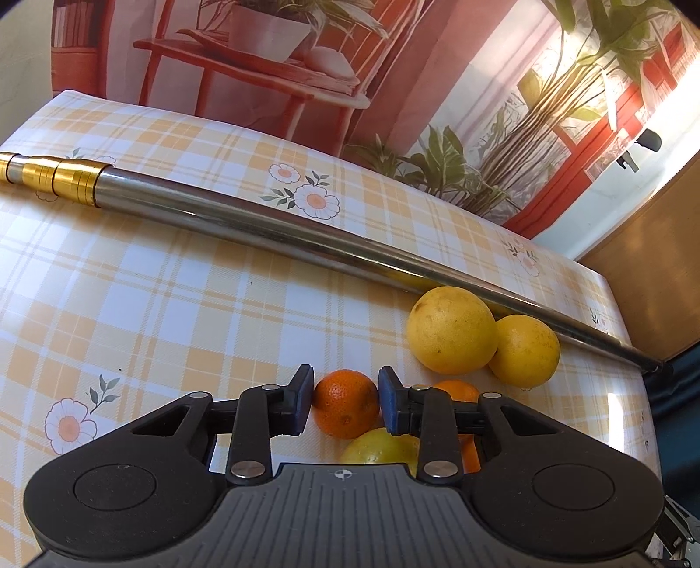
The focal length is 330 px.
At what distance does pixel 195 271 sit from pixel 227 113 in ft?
1.625

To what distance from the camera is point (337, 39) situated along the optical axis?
40.9 centimetres

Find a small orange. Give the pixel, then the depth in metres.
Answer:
(346, 406), 0.136 metres

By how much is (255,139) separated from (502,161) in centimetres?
49.9

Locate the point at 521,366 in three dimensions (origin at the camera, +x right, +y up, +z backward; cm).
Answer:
(12.4, -5.0, -20.2)

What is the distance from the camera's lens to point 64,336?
0.409ft

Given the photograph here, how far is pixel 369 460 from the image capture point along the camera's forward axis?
0.394ft

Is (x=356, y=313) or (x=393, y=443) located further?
(x=356, y=313)

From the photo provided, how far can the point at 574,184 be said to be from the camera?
55.1 centimetres

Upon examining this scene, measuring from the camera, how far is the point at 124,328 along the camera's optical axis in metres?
0.144

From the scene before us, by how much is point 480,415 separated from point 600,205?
0.852 meters

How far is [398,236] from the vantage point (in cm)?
27.0

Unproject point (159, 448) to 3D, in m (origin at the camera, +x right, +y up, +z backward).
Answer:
(-0.042, -0.035, -0.060)

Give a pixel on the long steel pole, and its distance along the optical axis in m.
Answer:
(263, 227), 0.190 m

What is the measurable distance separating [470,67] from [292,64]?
29.9 centimetres

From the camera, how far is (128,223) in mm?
173

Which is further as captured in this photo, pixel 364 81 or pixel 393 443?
pixel 364 81

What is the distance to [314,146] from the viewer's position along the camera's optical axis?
1.904 ft

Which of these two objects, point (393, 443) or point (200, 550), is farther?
point (393, 443)
